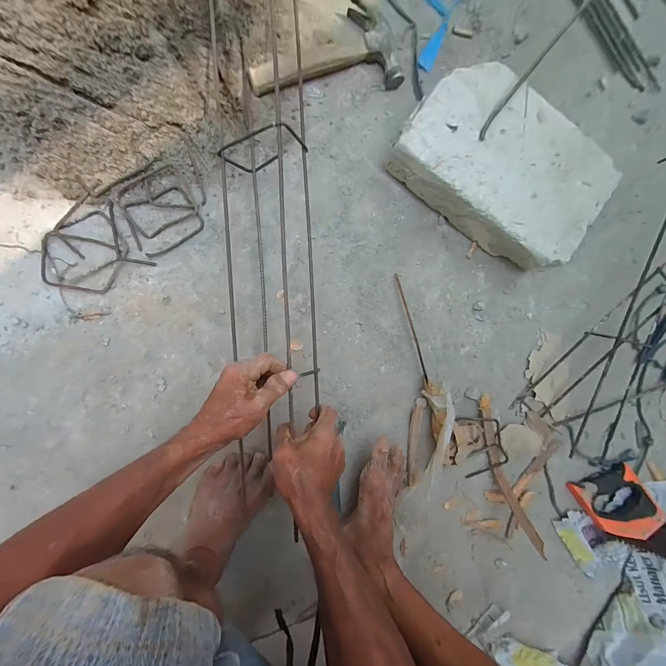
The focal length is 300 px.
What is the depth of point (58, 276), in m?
0.424
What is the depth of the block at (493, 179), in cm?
48.3
